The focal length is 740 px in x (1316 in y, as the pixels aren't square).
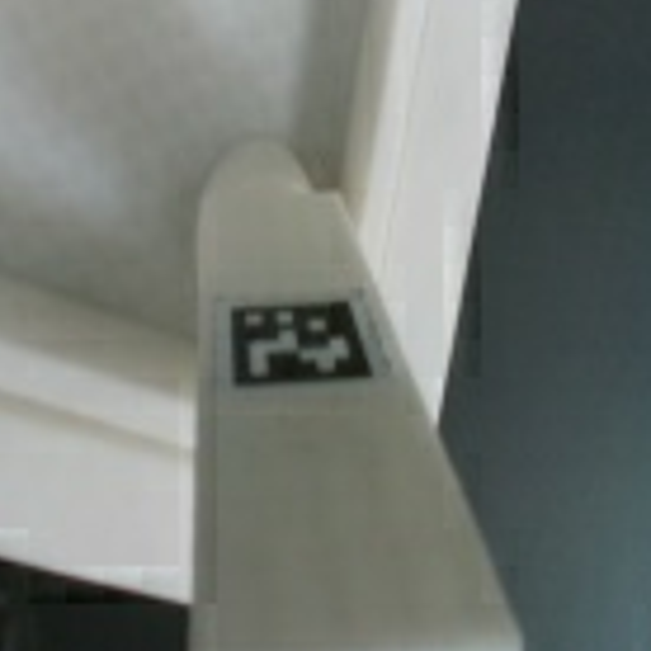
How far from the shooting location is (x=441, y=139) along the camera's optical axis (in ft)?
0.58

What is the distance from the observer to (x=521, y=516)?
23.4 centimetres

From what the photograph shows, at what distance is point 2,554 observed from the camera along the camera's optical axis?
17.3 centimetres

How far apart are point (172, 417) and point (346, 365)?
0.08 metres

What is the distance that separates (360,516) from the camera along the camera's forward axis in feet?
0.27

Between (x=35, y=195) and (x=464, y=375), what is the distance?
12.3 centimetres

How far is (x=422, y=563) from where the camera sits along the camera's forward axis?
0.255ft

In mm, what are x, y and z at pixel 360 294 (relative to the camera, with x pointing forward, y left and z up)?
(125, -6, 3)

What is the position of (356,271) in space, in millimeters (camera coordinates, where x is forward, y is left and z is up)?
(132, -5, 5)

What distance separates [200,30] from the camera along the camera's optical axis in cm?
18.6

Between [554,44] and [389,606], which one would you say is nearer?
[389,606]

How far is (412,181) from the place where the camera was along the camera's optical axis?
17.7 cm

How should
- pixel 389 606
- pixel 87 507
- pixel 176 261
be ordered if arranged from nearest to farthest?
pixel 389 606 < pixel 87 507 < pixel 176 261

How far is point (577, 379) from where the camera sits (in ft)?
0.75

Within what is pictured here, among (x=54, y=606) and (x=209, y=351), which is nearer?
(x=209, y=351)

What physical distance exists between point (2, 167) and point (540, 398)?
0.16 meters

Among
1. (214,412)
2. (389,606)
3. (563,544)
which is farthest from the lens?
(563,544)

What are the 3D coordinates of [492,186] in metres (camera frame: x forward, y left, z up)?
(0.212, -0.047, 0.022)

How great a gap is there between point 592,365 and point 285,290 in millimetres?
136

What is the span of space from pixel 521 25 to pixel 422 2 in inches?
1.89

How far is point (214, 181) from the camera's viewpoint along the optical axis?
0.19 metres

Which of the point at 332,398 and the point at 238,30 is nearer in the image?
the point at 332,398
